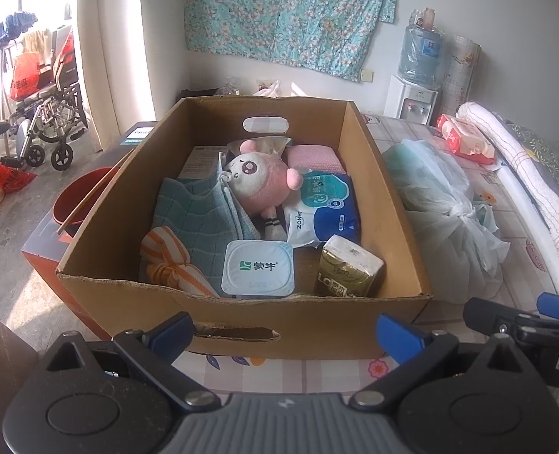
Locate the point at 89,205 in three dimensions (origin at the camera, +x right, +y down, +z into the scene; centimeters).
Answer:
(-30.2, -3.9, 38.5)

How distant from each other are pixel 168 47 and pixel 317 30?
0.966 m

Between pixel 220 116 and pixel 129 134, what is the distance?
0.418 m

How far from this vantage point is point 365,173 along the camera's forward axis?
13.04 inches

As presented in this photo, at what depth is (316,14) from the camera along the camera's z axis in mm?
1497

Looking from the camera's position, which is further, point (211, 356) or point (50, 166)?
point (50, 166)

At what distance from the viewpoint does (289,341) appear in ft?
0.713

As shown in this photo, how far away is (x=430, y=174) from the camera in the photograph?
31.5 cm

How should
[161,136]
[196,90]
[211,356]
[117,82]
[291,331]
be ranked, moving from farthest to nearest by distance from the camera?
[196,90], [117,82], [161,136], [211,356], [291,331]

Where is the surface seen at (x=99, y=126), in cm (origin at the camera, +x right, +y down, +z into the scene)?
(-105.6, -60.9, 138.0)

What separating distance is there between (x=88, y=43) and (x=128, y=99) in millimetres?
460

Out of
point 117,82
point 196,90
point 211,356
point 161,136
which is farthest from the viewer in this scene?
point 196,90

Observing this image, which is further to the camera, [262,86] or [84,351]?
[262,86]

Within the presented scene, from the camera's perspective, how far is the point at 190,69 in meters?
1.795

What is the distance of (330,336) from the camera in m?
0.208

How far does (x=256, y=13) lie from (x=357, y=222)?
6.056 ft

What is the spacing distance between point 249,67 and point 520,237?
192.4 centimetres

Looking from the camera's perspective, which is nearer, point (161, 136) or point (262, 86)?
point (161, 136)

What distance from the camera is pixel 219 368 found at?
0.813ft

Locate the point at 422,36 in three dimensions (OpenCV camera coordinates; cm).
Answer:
(85.6, -118.9, 131.0)

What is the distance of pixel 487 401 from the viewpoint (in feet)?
0.148

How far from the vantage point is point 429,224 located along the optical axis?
0.906 ft

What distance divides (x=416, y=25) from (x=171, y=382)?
2019 millimetres
